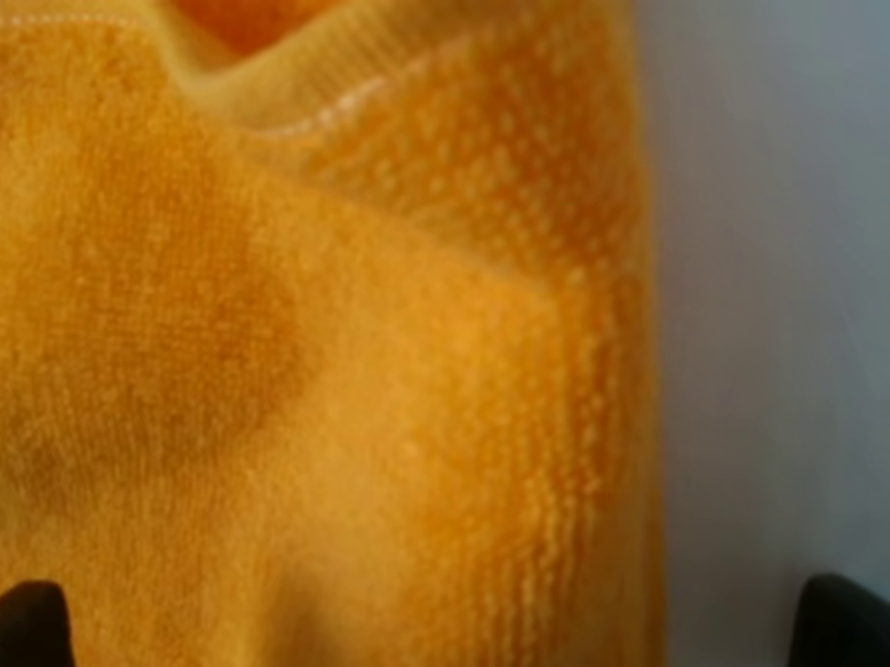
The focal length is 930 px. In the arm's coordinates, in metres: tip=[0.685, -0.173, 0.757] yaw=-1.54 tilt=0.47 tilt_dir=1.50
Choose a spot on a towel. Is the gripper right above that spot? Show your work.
Towel: pixel (283, 360)
Where the gripper would land: (423, 600)
Error right in the image ≈ -0.026 m
Error up in the image ≈ 0.026 m
Image right, in the arm's axes = (cos(yaw), sin(yaw)) = (cos(-1.54), sin(-1.54)) = (0.031, -1.000)
Image up, in the arm's axes = (-sin(yaw), cos(yaw)) = (1.000, 0.031)
Move = error right * image right + error up * image up = -0.026 * (0.031, -1.000) + 0.026 * (1.000, 0.031) = (0.025, 0.027) m
Target = tip + move = (0.685, -0.173) + (0.025, 0.027) = (0.710, -0.146) m
Length of the move = sqrt(0.025^2 + 0.027^2) = 0.037 m
Lined up (within 0.02 m)? 0.037 >= 0.02, so no
